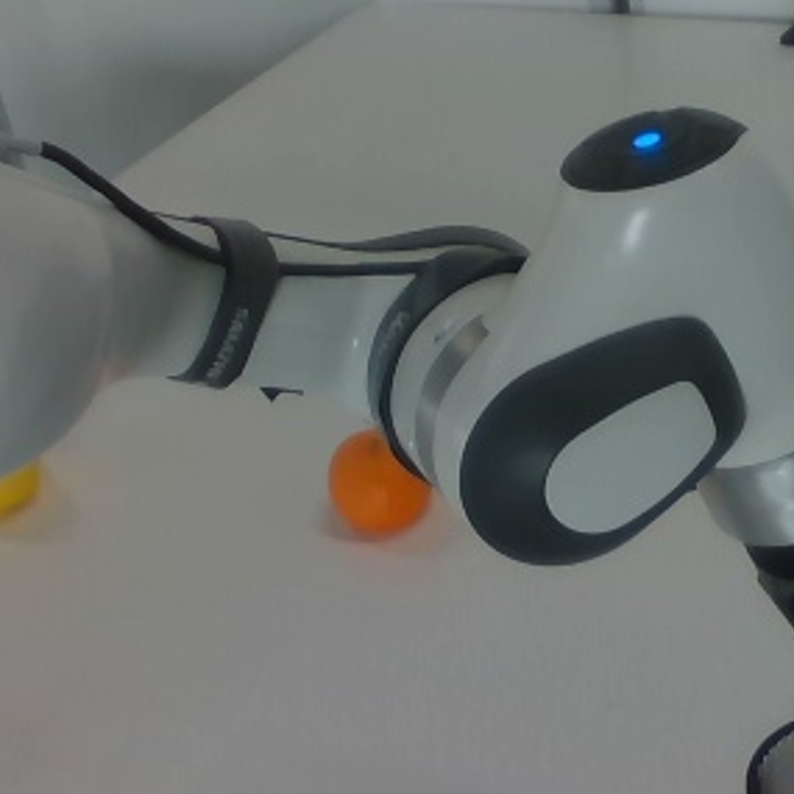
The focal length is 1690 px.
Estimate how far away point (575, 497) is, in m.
0.61
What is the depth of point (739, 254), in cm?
61.5
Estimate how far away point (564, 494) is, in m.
0.61
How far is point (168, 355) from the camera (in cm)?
64.3
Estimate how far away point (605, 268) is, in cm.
60.7
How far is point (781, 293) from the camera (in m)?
0.63
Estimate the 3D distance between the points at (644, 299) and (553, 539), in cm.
9.3
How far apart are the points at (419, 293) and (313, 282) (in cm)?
4.2
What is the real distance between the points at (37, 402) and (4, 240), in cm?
5.0
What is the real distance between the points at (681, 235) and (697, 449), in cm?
8.0
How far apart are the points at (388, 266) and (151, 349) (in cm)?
10.5
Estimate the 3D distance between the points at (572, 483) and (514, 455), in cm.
2.4
